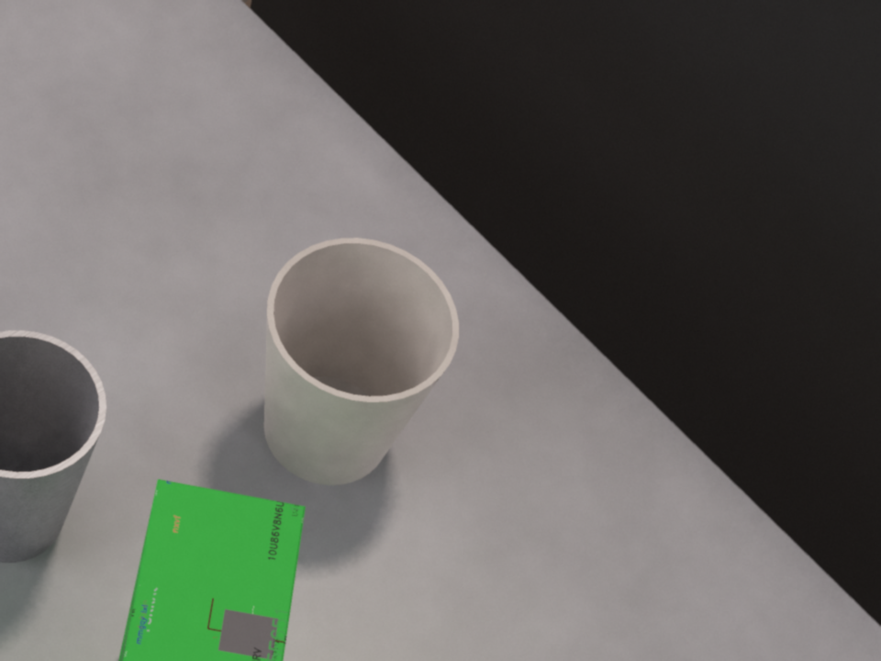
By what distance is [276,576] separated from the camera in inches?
33.40

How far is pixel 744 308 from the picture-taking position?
1272mm

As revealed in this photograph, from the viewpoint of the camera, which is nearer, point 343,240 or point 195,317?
point 343,240

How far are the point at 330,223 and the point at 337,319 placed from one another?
103 millimetres

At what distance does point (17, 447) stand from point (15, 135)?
0.647 feet

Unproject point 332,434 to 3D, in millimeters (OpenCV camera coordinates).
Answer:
(-50, 48, 1015)

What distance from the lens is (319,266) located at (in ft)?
3.375

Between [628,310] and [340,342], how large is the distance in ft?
1.062

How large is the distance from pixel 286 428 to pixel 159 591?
208 mm

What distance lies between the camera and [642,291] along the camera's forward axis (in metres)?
1.335

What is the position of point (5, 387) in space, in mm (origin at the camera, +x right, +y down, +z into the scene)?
(-195, 26, 987)

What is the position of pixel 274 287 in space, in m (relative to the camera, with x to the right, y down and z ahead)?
(-0.075, -0.019, 1.001)

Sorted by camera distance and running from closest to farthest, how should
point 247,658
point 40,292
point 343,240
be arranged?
point 247,658
point 343,240
point 40,292

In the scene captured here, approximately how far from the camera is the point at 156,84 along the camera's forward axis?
118.0 centimetres

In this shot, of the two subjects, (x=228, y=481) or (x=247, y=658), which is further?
(x=228, y=481)

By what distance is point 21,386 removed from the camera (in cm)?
98.8

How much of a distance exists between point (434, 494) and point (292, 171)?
201mm

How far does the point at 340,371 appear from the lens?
1.094 metres

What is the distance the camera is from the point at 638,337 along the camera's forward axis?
136.3 centimetres

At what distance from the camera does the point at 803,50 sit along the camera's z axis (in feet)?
3.703

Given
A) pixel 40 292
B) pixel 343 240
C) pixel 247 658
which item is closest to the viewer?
pixel 247 658

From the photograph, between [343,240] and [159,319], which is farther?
[159,319]

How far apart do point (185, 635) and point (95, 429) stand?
0.481 feet
